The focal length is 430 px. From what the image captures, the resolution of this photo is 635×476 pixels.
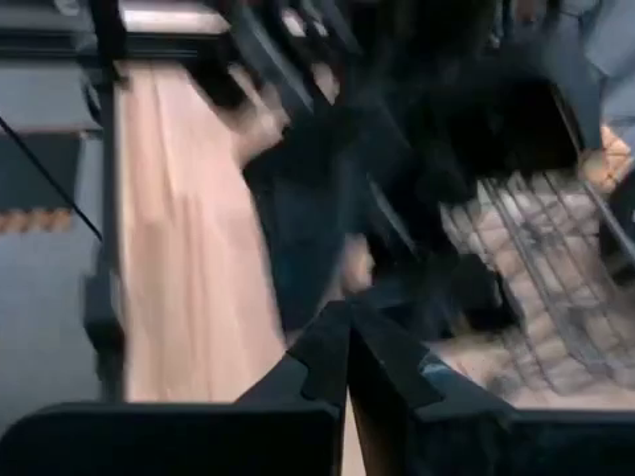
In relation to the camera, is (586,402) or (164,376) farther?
(586,402)

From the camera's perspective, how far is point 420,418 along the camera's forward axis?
5.7 centimetres

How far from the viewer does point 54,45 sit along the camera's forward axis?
56.7cm

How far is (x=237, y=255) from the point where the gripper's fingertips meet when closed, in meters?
0.338

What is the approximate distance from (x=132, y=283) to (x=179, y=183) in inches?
5.44

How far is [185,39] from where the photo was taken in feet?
2.122

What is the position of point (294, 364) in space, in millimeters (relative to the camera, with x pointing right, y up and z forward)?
(-4, -21, 70)

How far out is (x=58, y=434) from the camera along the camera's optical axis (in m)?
0.035

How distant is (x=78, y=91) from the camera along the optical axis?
0.578 metres

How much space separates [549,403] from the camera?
0.402 metres

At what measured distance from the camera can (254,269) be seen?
0.431 metres

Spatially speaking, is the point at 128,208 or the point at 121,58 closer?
the point at 128,208

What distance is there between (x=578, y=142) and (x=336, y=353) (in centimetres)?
13.7

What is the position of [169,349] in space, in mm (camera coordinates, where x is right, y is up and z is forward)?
(-126, -96, 361)

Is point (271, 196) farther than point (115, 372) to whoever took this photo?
No

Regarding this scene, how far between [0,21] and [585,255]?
825mm

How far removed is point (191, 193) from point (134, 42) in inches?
11.95

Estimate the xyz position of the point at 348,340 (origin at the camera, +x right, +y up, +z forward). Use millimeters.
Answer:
(6, -19, 81)

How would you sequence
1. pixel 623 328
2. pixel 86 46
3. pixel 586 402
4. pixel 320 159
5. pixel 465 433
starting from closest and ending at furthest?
pixel 465 433 → pixel 320 159 → pixel 586 402 → pixel 623 328 → pixel 86 46

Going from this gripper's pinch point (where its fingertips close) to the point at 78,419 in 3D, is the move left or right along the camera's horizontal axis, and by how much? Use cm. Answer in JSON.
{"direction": "left", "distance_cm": 2.7}

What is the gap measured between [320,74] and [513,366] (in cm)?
37.5

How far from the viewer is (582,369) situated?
0.433 meters

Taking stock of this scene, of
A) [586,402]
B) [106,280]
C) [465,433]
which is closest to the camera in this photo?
[465,433]

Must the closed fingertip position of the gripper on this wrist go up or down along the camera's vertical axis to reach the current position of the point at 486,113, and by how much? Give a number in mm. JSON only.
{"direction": "up", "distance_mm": 67}

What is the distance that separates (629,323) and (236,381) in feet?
1.415

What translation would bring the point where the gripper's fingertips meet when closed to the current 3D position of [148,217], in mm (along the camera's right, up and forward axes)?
(-183, 40, 333)

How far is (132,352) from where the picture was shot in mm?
353
